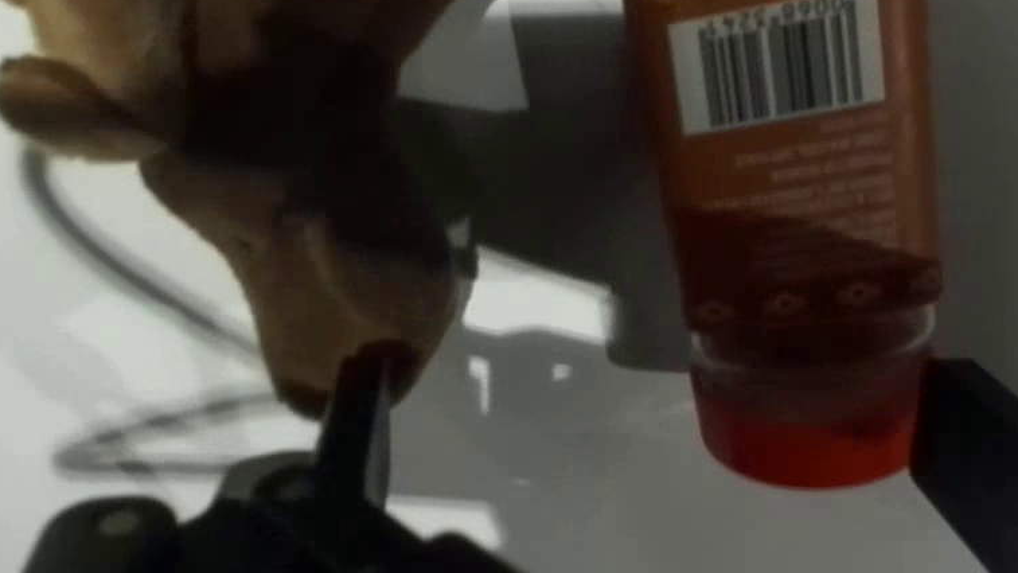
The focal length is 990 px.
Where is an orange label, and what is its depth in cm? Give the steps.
Position in the image: (795, 117)
Edge pixels: (657, 139), (930, 100)
Apparent size = sqrt((930 - 657)^2 + (139 - 100)^2) = 276 px
Actual size ≈ 4.1 cm
Distance = focal length * actual size / apparent size = 990 * 4.1 / 276 = 14.7 cm
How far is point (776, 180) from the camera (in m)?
0.155
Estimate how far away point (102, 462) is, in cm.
25.9
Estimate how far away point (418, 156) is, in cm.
21.1
